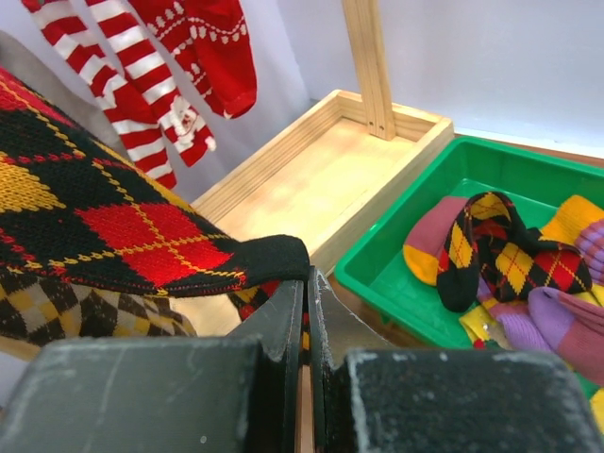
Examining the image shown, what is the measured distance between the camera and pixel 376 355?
33 millimetres

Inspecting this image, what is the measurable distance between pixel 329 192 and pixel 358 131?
139 mm

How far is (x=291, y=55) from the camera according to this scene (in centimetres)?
70.4

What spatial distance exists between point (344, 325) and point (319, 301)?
18 millimetres

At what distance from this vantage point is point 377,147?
57.8cm

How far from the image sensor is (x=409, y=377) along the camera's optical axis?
3.2cm

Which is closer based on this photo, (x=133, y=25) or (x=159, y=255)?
(x=159, y=255)

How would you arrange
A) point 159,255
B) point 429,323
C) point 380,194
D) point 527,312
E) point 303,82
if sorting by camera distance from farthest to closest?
point 303,82 > point 380,194 > point 429,323 > point 527,312 > point 159,255

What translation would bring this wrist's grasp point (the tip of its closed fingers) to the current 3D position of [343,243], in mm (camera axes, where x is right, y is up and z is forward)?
(43, 5, 302)

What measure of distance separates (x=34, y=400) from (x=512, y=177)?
0.482 m

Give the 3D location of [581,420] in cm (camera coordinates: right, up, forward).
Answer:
(2.2, -1.5, 3.0)

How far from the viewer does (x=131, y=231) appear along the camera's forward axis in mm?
136

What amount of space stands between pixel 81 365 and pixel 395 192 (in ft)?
1.527

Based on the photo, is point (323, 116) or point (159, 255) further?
point (323, 116)

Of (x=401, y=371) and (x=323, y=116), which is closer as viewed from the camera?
(x=401, y=371)

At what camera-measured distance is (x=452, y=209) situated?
16.76 inches

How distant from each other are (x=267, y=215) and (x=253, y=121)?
0.236 meters

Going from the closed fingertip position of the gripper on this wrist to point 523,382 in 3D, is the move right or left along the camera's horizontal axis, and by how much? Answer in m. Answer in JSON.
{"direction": "right", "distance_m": 0.020}

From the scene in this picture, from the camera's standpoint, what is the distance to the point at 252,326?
88mm

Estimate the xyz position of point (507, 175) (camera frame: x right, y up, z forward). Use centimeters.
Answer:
(23.2, 6.7, 43.3)

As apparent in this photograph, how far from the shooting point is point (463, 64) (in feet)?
1.669

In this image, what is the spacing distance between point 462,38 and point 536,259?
315 millimetres

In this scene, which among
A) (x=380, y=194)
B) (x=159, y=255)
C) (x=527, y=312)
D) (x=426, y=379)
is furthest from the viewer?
(x=380, y=194)

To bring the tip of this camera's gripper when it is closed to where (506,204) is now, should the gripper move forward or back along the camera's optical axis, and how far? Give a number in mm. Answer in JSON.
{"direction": "forward", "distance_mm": 188}

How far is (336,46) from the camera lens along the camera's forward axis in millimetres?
627

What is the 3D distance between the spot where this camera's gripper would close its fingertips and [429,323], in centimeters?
27.2

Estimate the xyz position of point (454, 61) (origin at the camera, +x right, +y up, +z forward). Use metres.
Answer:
(0.203, 0.239, 0.516)
